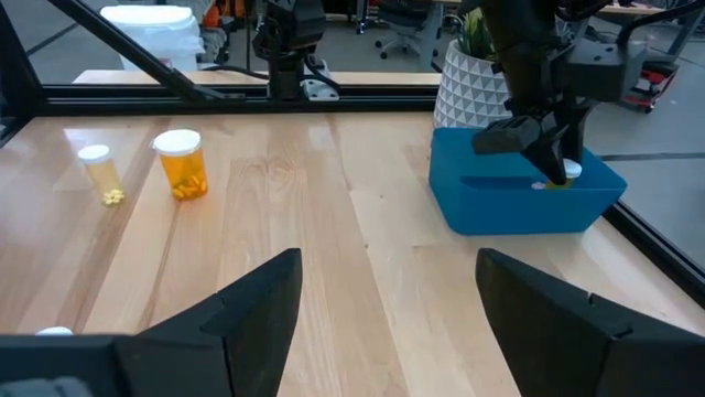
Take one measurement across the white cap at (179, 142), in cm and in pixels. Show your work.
True span ≈ 4.5 cm
Endpoints: (153, 142), (199, 142)
Span in pixels = 199 - 153 = 46 px
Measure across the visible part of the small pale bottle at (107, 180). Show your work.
True span ≈ 6.5 cm
Endpoints: (90, 145), (119, 202)
Span in pixels = sqrt((119 - 90)^2 + (202 - 145)^2) = 64 px
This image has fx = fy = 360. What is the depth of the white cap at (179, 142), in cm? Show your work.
Depth = focal length * true span / span in pixels = 360 * 4.5 / 46 = 35.2 cm
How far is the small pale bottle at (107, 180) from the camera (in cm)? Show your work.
Depth = focal length * true span / span in pixels = 360 * 6.5 / 64 = 36.6 cm
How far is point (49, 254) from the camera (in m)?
0.321
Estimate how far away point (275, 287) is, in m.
0.080
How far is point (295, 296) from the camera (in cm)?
9.6
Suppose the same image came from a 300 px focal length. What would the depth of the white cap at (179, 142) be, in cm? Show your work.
Depth = focal length * true span / span in pixels = 300 * 4.5 / 46 = 29.3 cm
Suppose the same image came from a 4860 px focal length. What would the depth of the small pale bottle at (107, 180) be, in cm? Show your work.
Depth = focal length * true span / span in pixels = 4860 * 6.5 / 64 = 493.6 cm
